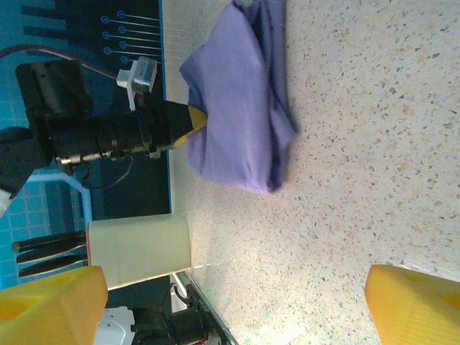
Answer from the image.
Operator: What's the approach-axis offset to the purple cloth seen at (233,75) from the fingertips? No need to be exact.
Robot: Approx. 25 centimeters.
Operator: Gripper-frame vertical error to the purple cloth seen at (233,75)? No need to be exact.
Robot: Shift 3 centimeters up to line up.
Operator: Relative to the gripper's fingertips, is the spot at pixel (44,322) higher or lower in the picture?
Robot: In the picture, the spot at pixel (44,322) appears lower than the gripper's fingertips.
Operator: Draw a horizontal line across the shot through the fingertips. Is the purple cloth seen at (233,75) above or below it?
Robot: The purple cloth seen at (233,75) appears above the fingertips in the shot.
